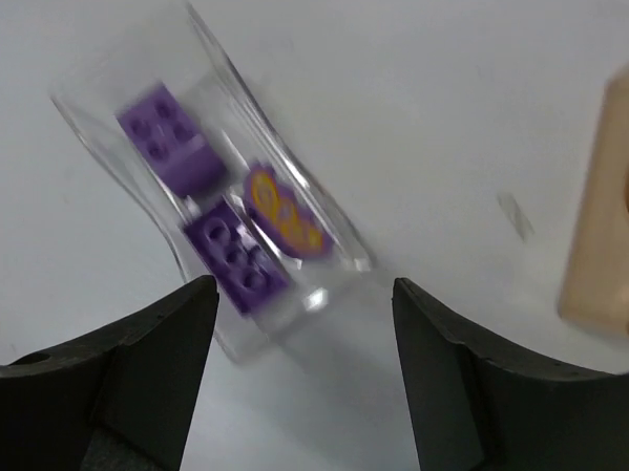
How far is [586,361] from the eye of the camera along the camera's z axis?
24.0 centimetres

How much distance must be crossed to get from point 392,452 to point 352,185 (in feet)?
0.525

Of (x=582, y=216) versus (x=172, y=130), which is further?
(x=582, y=216)

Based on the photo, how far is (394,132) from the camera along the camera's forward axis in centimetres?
25.4

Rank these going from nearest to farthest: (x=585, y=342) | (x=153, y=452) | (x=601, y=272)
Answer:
(x=153, y=452) → (x=601, y=272) → (x=585, y=342)

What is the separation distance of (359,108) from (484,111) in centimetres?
7.8

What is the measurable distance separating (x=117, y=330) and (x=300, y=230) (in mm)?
134

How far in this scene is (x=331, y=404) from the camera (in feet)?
0.795

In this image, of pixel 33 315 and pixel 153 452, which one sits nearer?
pixel 153 452

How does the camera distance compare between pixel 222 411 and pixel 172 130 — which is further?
pixel 222 411

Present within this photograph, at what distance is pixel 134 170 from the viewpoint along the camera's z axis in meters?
0.256

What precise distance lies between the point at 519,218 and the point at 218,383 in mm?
206

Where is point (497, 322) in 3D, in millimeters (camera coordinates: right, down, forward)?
(109, 52, 243)

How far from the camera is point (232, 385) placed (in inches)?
9.63

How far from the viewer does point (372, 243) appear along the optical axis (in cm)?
24.9

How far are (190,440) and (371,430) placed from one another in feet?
0.350

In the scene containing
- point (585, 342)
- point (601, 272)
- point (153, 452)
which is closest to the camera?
point (153, 452)

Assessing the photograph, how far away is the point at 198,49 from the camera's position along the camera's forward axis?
0.261 metres

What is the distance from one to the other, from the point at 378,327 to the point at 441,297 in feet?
0.137

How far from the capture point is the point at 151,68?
0.261 m

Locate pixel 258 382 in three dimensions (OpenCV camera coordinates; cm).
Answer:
(-3.3, 8.7, 24.4)

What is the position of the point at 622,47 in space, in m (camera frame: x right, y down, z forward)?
(0.193, -0.118, 0.253)

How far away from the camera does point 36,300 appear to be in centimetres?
25.2
